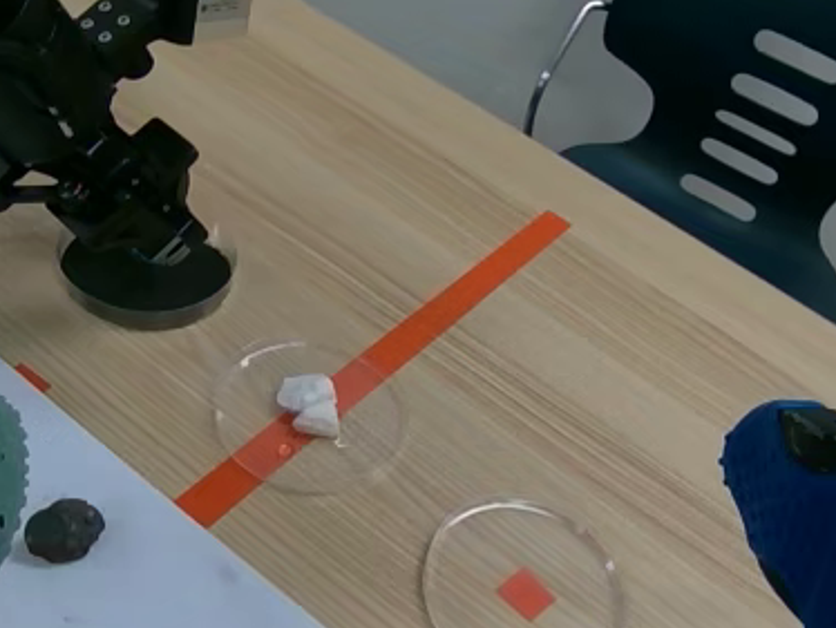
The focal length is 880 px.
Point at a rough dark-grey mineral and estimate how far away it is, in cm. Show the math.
Location: (59, 533)
Opposite edges: (64, 499), (64, 562)
Size in the image = 562 − 499 = 63 px
Actual size ≈ 2.4 cm
Depth = focal length × actual size / size in the image = 880 × 2.4 / 63 = 33.5 cm
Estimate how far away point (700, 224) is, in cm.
117.2
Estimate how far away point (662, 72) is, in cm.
110.4
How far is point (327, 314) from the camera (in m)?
0.470
